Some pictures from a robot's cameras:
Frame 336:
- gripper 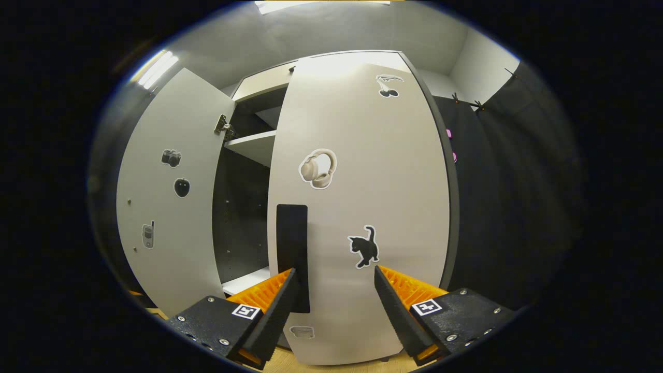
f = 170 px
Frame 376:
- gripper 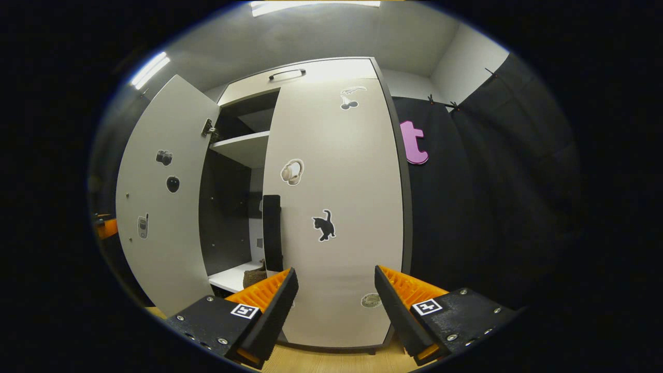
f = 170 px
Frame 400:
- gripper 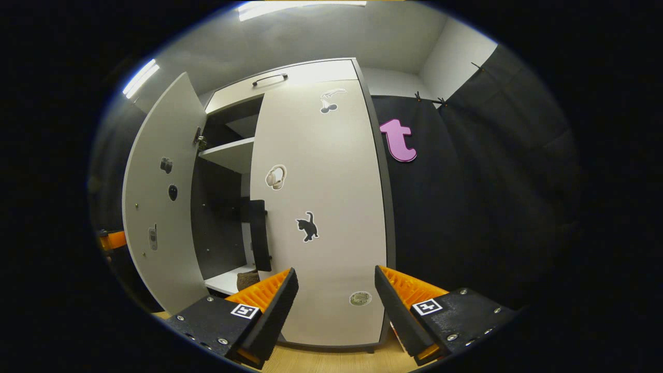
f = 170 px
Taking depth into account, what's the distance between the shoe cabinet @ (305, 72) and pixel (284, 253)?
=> 524 mm
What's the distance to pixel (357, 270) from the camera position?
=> 260 mm
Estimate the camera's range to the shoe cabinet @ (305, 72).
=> 359 mm
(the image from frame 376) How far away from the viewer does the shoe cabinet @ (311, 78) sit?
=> 344 mm
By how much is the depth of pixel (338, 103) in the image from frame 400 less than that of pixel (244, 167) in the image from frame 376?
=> 270 mm
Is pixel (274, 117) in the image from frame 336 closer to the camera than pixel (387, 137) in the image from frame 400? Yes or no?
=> yes
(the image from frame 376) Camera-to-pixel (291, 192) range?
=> 286 mm
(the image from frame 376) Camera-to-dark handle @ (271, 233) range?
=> 249 mm
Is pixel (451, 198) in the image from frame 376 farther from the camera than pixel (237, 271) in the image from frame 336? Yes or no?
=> yes
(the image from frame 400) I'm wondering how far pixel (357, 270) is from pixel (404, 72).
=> 2033 mm
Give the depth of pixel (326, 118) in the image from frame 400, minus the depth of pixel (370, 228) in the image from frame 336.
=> 102 mm
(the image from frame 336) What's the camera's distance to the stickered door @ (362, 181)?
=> 224 mm
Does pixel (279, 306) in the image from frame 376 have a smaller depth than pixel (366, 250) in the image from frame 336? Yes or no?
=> yes
